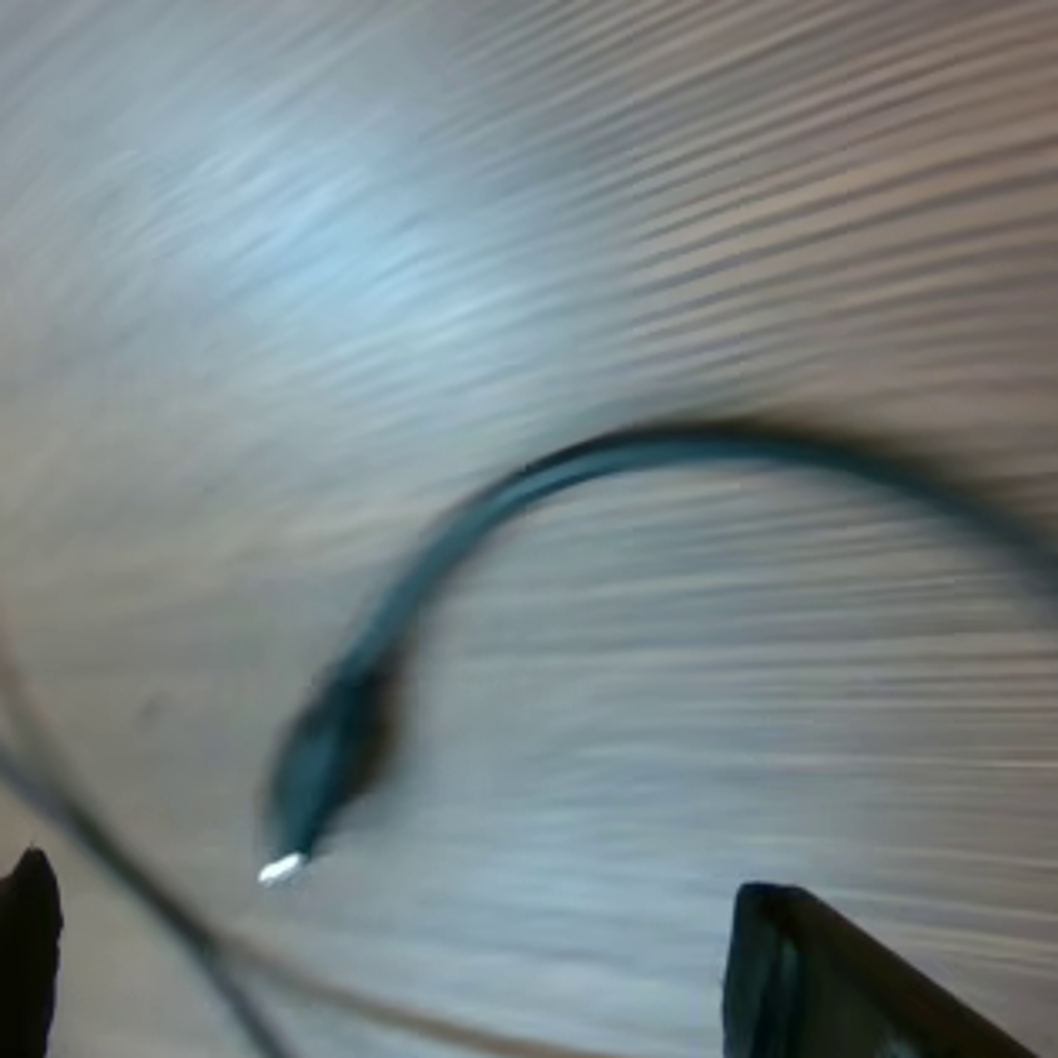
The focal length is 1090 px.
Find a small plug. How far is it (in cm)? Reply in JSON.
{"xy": [333, 754], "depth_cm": 21.5}
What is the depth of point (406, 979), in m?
0.23
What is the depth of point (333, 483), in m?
0.20
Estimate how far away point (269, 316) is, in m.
0.19
